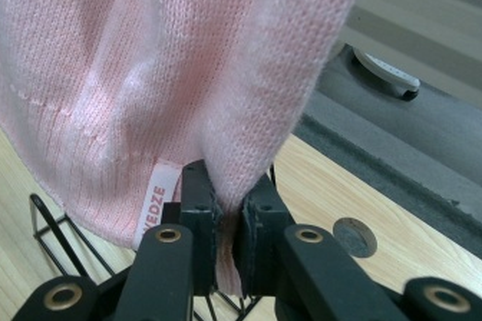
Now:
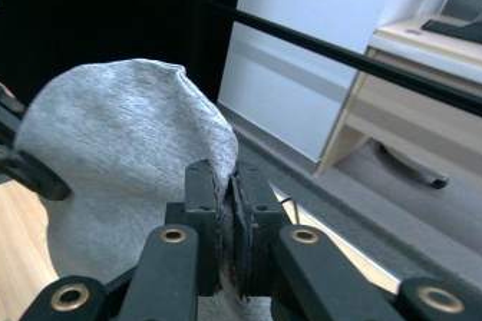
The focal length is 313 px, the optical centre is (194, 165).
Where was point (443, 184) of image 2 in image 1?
[414, 95]
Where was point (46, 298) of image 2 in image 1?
on the gripper
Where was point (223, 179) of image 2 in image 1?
moved
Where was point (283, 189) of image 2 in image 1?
hidden
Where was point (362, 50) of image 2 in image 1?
out of view
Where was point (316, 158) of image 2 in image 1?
hidden
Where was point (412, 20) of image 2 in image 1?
out of view
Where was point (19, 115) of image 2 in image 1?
moved
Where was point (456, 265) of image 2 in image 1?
[421, 176]
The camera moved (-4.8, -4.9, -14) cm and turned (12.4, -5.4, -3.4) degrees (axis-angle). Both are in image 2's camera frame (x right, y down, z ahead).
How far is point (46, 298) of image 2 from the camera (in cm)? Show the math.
Match in image 1: it moves with the camera, so can't triangulate
Depth ≈ 5.5 cm
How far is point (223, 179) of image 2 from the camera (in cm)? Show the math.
Match in image 1: it moved, so can't triangulate
Depth ≈ 9.7 cm
